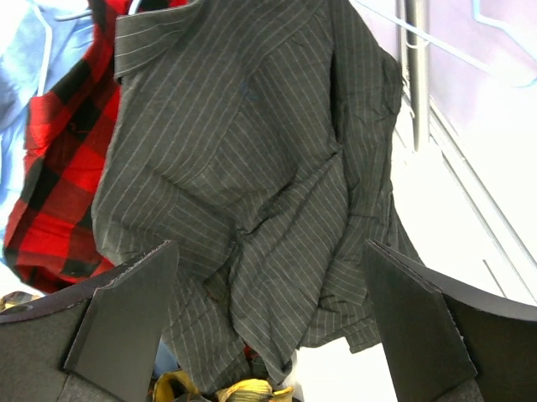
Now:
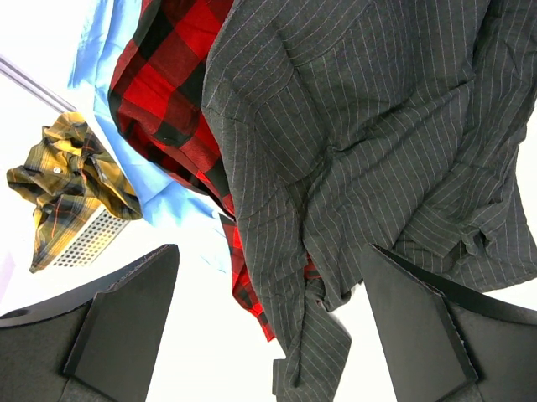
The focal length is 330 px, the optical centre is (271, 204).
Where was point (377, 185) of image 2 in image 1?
[289, 255]
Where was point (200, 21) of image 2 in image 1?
[86, 163]
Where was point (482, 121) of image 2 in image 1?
[361, 177]
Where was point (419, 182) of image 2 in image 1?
[322, 243]
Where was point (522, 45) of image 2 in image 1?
[369, 116]
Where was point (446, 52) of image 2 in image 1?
[311, 136]
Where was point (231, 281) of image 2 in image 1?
hidden
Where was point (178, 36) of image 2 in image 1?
[67, 182]
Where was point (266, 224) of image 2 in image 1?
[190, 327]
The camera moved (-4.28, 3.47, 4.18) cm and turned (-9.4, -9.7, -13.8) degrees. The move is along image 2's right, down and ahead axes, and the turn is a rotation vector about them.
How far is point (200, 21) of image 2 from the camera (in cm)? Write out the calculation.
In image 1: (86, 163)
Lens distortion: small
Without the rotation = (86, 163) rotated by (9.4, 9.7, 13.8) degrees = (168, 76)
Parallax in y = 76 - 21 = 55 px
Pixels from centre = 76 - 204 = -128 px
Depth = (focal length * move down - pixels from centre * move ahead) / parallax = (330 * 3.47 - (-128) * 4.18) / 55 = (1145.1 - (-535.04)) / 55 = 1680.14 / 55 = 30.5 cm
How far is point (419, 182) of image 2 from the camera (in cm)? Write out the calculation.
In image 1: (322, 243)
Lens distortion: small
Without the rotation = (322, 243) rotated by (9.4, 9.7, 13.8) degrees = (375, 208)
Parallax in x = 375 - 419 = -44 px
Pixels from centre = 375 - 271 = 104 px
Depth = (focal length * move right - pixels from centre * move ahead) / parallax = (330 * (-4.28) - 104 * 4.18) / (-44) = (-1412.4 - 434.72) / (-44) = -1847.12 / (-44) = 42.0 cm
